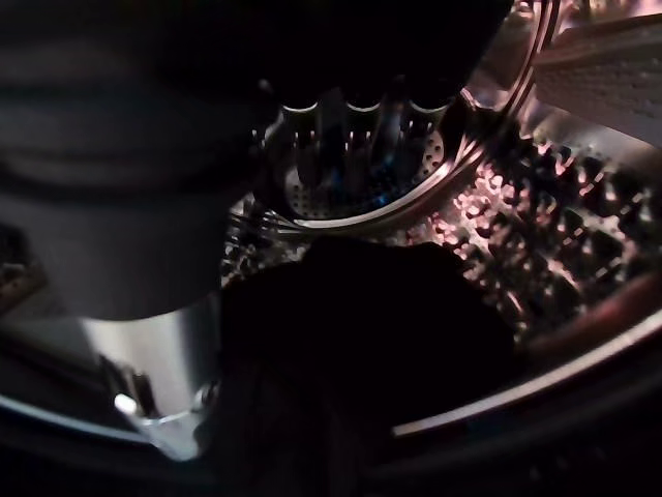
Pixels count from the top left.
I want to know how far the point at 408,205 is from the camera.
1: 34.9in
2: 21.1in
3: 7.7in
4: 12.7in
2
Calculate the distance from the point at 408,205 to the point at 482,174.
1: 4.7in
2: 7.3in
1
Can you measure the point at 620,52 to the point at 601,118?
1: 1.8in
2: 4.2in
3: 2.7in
3
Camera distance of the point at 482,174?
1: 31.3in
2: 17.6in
2
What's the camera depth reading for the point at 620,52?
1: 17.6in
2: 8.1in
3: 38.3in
2
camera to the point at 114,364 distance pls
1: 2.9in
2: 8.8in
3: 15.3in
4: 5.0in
1
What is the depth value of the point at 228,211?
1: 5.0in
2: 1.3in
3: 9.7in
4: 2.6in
4
